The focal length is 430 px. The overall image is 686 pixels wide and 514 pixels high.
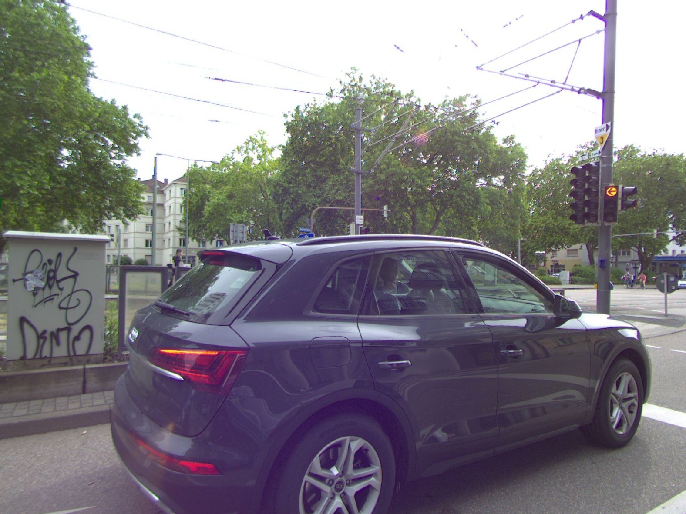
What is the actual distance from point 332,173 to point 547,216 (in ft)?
150

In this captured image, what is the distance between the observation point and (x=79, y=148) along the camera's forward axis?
30.3 metres

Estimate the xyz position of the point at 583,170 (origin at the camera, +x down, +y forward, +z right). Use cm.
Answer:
(-193, 1028, 555)

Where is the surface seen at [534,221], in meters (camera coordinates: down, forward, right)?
(-5.85, 75.21, 32.50)

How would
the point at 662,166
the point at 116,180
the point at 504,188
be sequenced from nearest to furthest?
the point at 116,180 → the point at 504,188 → the point at 662,166

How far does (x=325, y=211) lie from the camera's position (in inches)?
2018

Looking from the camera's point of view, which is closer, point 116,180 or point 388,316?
point 388,316

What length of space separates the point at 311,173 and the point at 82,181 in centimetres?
2224

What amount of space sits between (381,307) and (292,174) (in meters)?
44.5

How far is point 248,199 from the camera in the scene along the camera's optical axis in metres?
63.8

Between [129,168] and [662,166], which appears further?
[662,166]

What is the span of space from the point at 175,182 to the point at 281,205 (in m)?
39.5

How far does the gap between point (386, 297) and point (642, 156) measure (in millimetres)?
70005

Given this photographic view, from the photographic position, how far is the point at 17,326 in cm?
375

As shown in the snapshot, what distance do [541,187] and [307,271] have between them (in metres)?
82.0

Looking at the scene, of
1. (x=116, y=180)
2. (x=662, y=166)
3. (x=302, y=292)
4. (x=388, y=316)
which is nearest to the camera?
(x=302, y=292)

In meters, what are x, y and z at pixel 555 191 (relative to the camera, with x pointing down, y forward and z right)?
(-10.60, 74.98, 35.88)

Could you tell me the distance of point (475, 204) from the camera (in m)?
39.0

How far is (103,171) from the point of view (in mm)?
29454

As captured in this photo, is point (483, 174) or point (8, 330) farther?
point (483, 174)

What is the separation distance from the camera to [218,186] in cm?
6037

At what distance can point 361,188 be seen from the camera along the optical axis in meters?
38.3

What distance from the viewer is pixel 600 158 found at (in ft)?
33.9
